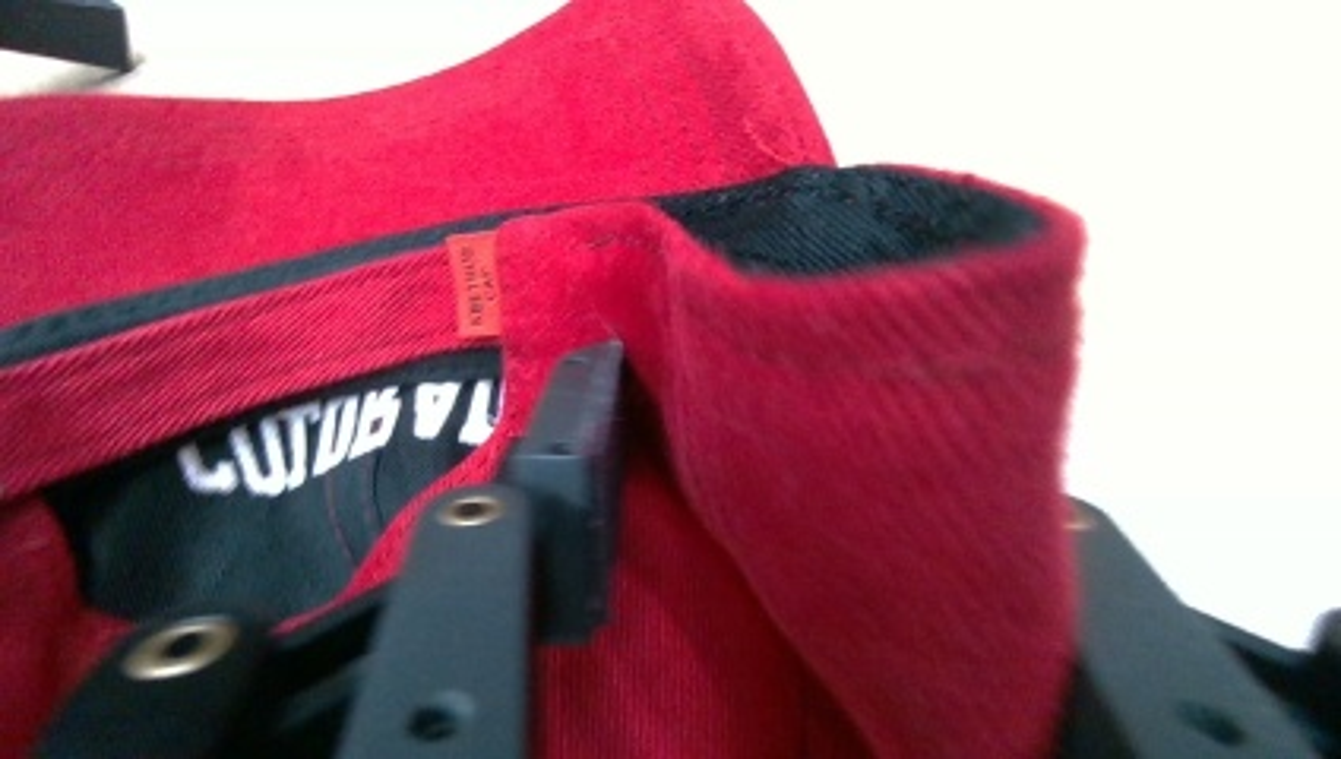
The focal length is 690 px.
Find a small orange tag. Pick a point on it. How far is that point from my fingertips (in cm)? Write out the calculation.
Where the fingertips would meet: at (723, 419), depth ≈ 11.2 cm
Small orange tag: at (466, 245), depth ≈ 13.0 cm
Ahead = object depth - fingertip depth = 13.0 - 11.2 = 1.8 cm
Right of the fingertips ≈ -4.7 cm
Down from the fingertips ≈ -3.2 cm
Straight-line distance = √(ahead² + right² + down²) = √(1.8² + (-4.7)² + (-3.2)²) = 6.0 cm
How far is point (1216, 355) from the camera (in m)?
0.116
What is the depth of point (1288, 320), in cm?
11.6
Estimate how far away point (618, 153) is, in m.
0.167
